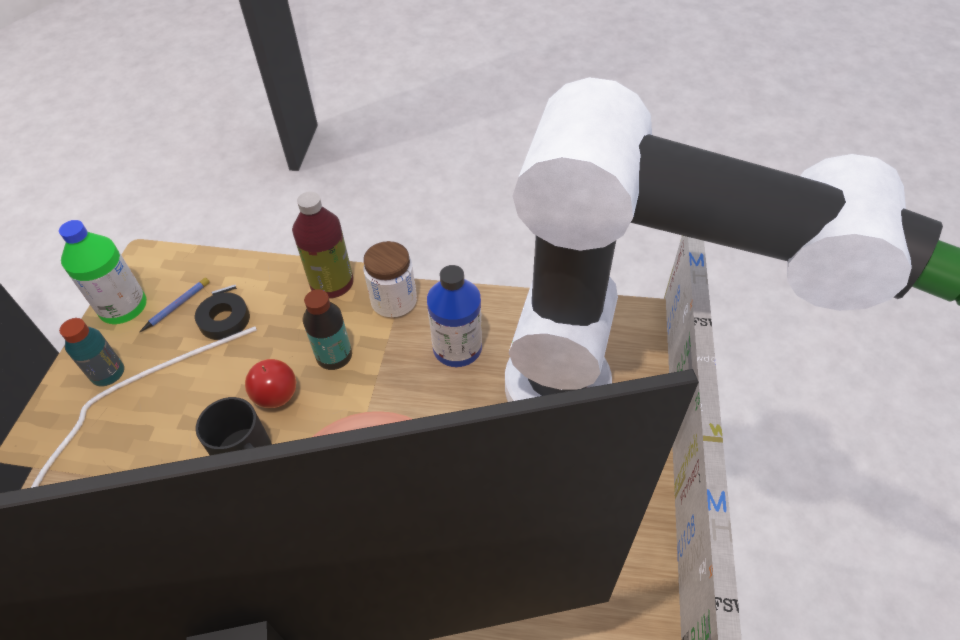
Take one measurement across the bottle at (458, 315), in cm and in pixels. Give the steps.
Actual span ≈ 6.4 cm
Endpoints: (429, 316), (480, 315)
Span in pixels = √((480 - 429)² + (316 - 315)²) = 51 px
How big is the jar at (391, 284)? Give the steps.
Actual span ≈ 10.6 cm
Endpoints: (383, 242), (397, 316)
Span in pixels = √((397 - 383)² + (316 - 242)²) = 75 px
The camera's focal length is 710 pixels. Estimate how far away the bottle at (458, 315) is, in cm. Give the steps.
Distance = focal length × actual span / span in pixels = 710 × 6.4 / 51 = 89.1 cm
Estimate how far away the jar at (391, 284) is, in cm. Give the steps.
Distance = focal length × actual span / span in pixels = 710 × 10.6 / 75 = 100.3 cm
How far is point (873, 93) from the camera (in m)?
2.750
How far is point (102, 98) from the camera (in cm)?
282.9
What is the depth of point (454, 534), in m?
0.449
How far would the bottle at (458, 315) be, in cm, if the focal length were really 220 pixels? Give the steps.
Distance = focal length × actual span / span in pixels = 220 × 6.4 / 51 = 27.6 cm
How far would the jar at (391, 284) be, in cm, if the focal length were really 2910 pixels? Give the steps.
Distance = focal length × actual span / span in pixels = 2910 × 10.6 / 75 = 411.3 cm
